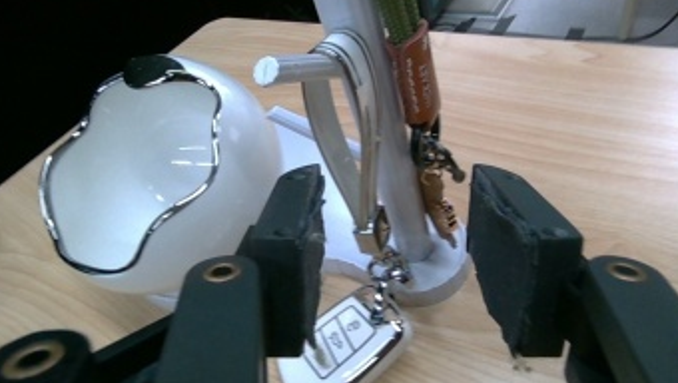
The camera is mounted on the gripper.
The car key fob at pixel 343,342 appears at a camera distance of 19.7 centimetres.
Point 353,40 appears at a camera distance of 13.3 centimetres.
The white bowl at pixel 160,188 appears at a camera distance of 29.5 centimetres.
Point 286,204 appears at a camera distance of 8.7 centimetres.
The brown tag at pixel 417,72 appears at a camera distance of 14.6 centimetres.
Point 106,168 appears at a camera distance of 28.2 centimetres.
